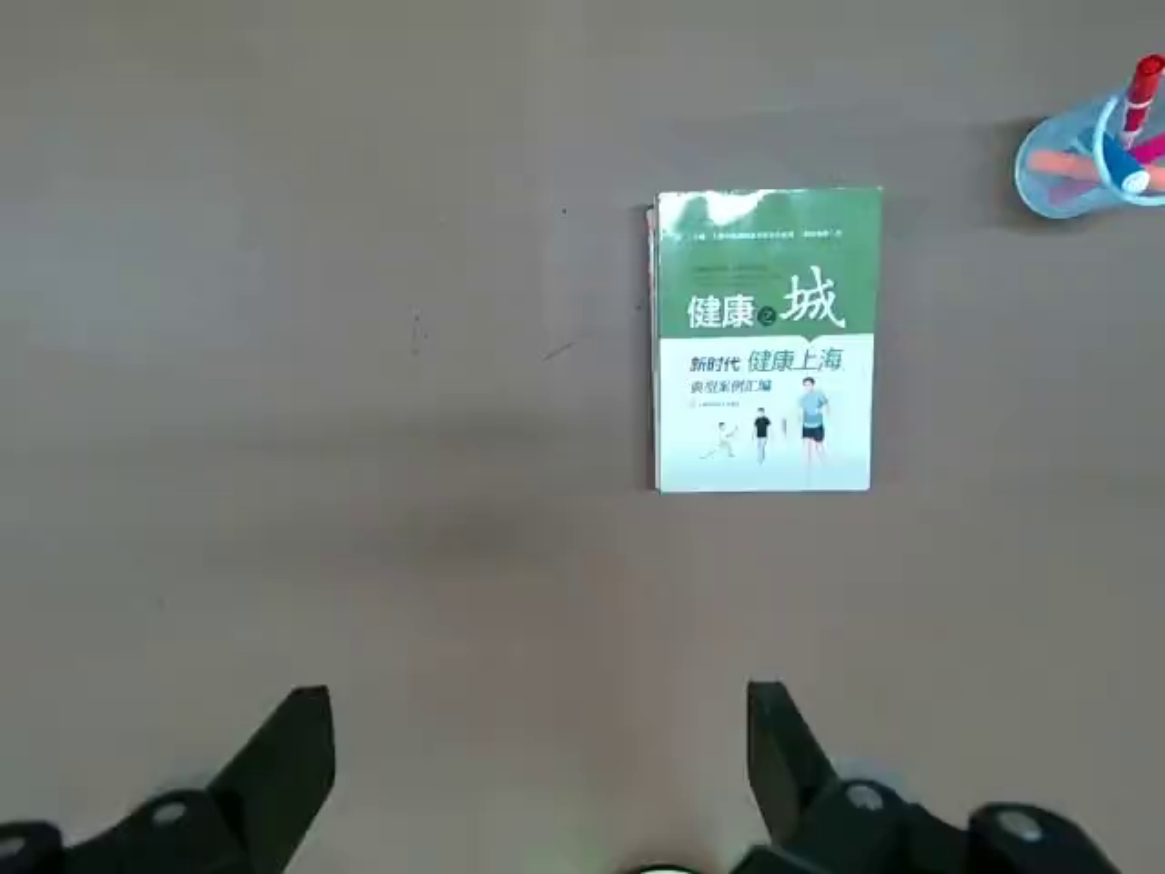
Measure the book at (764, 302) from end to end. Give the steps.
Actual size ≈ 23.9 cm
Endpoints: (764, 190), (764, 490)
Apparent size = 490 - 190 = 300 px
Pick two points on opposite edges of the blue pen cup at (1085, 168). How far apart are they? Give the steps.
Actual size ≈ 8.2 cm
Endpoints: (1021, 194), (1126, 153)
Apparent size = √((1126 - 1021)² + (194 - 153)²) = 113 px
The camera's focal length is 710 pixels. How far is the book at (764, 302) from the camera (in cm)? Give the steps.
Distance = focal length · actual size / apparent size = 710 · 23.9 / 300 = 56.6 cm
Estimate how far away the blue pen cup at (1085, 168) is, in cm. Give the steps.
Distance = focal length · actual size / apparent size = 710 · 8.2 / 113 = 51.5 cm
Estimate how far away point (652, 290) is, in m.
0.572
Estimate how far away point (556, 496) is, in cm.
63.4
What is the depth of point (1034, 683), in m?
0.656
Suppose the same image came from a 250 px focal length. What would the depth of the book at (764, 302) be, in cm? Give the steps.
Distance = focal length · actual size / apparent size = 250 · 23.9 / 300 = 19.9 cm
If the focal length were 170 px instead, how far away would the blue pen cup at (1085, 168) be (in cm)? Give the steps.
Distance = focal length · actual size / apparent size = 170 · 8.2 / 113 = 12.3 cm
